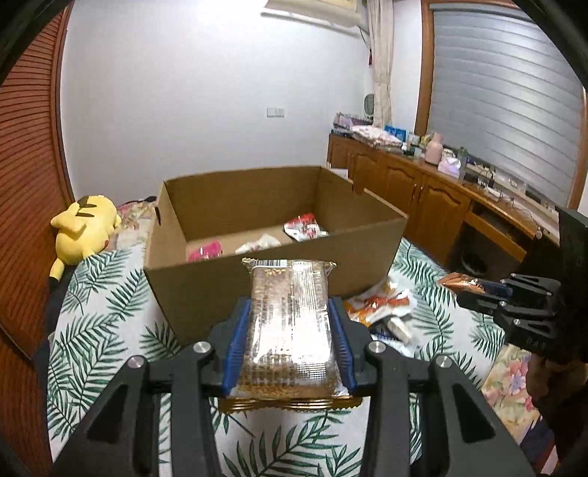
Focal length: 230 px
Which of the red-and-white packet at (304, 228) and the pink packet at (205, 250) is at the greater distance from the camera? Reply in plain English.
For the red-and-white packet at (304, 228) versus the pink packet at (205, 250), the deeper object is the red-and-white packet.

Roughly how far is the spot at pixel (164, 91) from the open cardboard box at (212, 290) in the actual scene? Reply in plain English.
Taking depth into account, the spot at pixel (164, 91) and the open cardboard box at (212, 290) are 193.5 cm apart.

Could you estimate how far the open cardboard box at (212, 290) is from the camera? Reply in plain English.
The z-distance from the camera to the open cardboard box at (212, 290) is 19.8 cm.

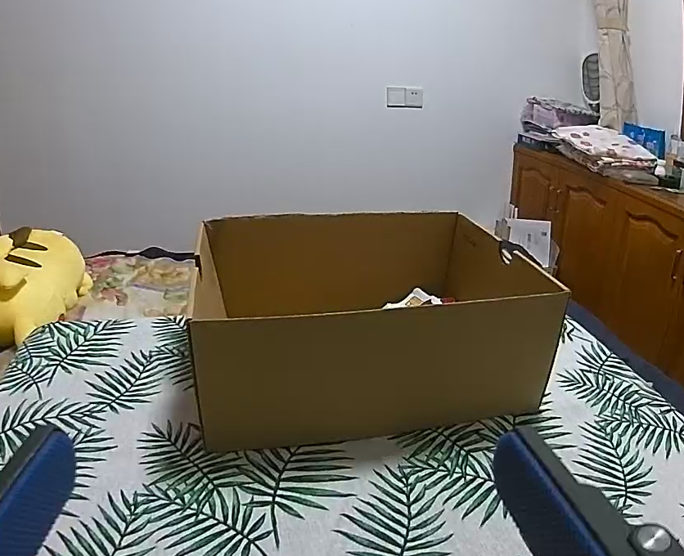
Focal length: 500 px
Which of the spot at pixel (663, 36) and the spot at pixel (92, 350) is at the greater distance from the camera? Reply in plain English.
For the spot at pixel (663, 36) versus the spot at pixel (92, 350), the deeper object is the spot at pixel (663, 36).

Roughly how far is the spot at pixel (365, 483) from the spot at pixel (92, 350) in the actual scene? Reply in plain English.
Taking depth into account, the spot at pixel (365, 483) and the spot at pixel (92, 350) are 34.1 cm apart.

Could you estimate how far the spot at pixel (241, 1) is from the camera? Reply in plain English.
The z-distance from the camera to the spot at pixel (241, 1) is 185.2 cm.

